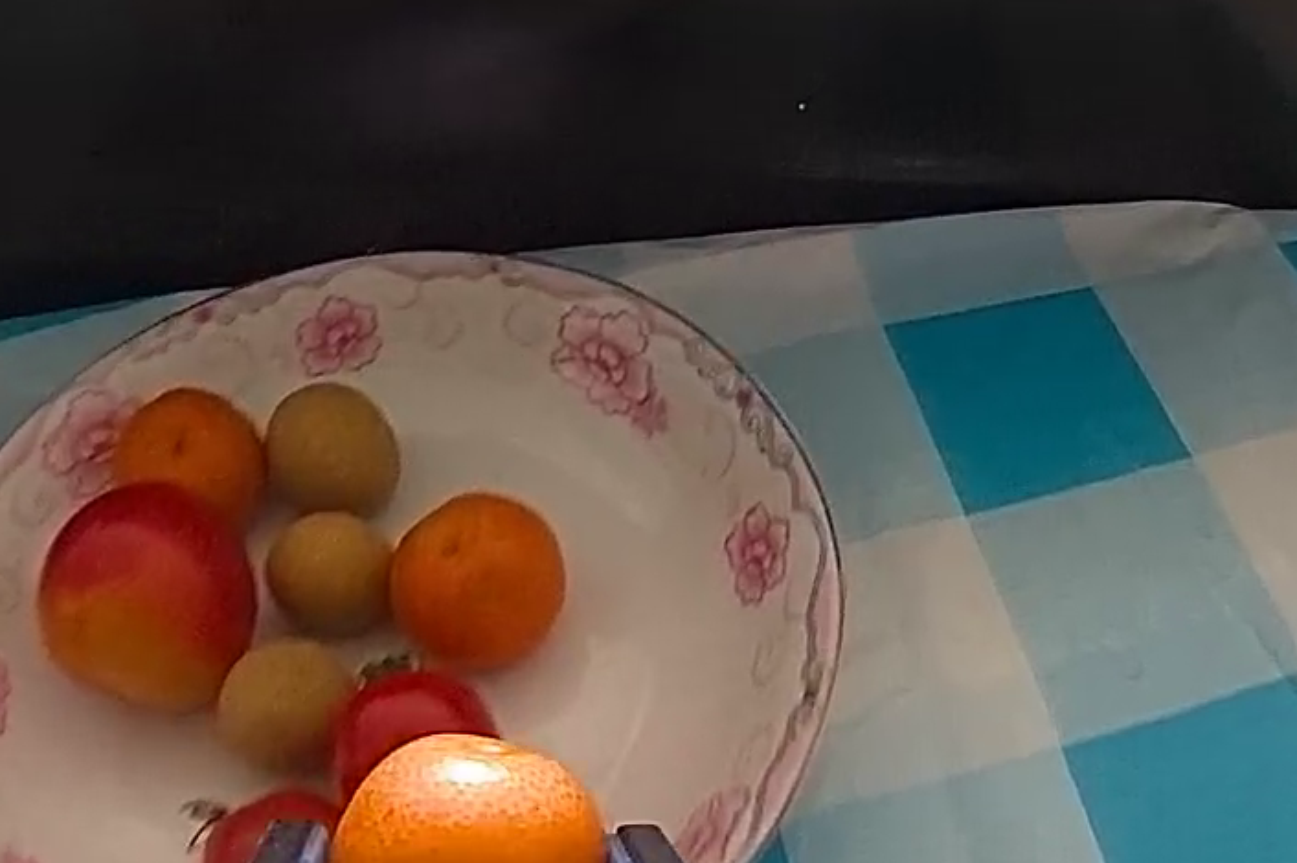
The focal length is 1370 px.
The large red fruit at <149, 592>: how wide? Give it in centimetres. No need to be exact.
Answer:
4
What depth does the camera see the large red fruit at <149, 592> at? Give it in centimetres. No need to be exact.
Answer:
25
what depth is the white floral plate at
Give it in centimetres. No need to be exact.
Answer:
25
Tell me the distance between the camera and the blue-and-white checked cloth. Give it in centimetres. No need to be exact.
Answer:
24
